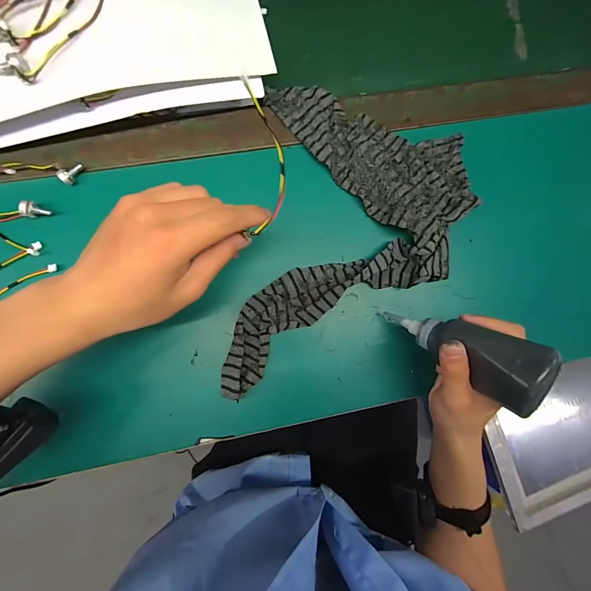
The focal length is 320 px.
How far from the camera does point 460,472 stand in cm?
32.6

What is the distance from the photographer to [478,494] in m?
0.33

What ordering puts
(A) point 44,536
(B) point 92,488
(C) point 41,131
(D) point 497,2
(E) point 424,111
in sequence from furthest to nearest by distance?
1. (B) point 92,488
2. (A) point 44,536
3. (D) point 497,2
4. (E) point 424,111
5. (C) point 41,131

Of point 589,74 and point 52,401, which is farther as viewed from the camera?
point 589,74

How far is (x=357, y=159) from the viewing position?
358 mm

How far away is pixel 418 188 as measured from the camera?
35.5 cm

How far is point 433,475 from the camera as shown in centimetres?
36.2

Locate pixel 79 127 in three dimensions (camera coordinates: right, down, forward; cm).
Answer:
(-21.6, -16.9, 32.2)

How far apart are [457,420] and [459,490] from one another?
9.9cm

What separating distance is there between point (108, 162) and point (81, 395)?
248mm

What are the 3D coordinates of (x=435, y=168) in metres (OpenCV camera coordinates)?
(0.162, -0.148, 0.371)

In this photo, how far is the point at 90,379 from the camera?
0.34m

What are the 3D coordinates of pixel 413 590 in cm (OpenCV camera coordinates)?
(10.8, 26.9, 29.9)

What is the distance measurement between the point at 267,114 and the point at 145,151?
0.460 ft

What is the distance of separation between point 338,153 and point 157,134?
19.9 cm

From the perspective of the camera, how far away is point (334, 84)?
0.39 meters

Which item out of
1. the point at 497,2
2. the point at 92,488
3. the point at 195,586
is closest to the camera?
the point at 195,586

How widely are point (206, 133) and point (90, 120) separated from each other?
11.2 cm

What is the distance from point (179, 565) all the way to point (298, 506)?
0.483ft

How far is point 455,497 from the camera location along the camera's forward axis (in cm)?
34.0

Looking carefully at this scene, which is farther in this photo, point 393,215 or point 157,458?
point 157,458

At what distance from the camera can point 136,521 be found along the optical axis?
3.169ft
